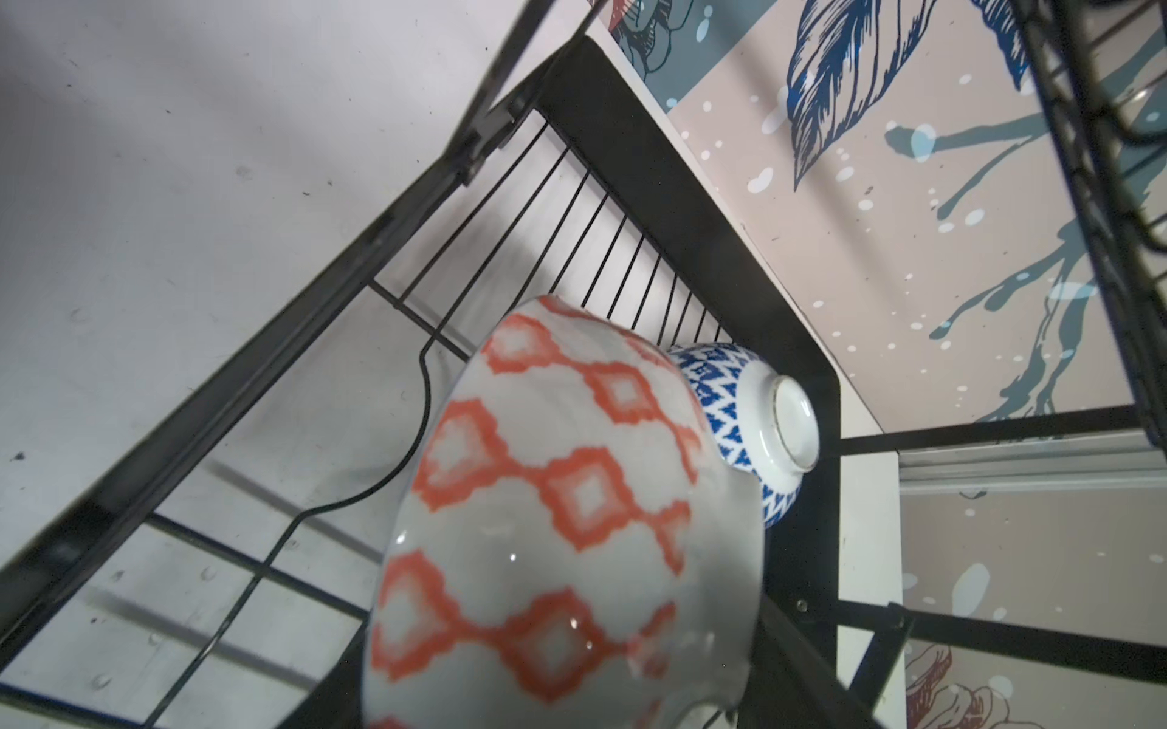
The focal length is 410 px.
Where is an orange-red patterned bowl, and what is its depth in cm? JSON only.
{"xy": [556, 536], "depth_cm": 6.2}
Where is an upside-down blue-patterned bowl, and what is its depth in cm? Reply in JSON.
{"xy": [744, 416], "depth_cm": 21.1}
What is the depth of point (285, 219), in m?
0.17
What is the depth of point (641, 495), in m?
0.07
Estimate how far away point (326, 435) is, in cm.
15.2
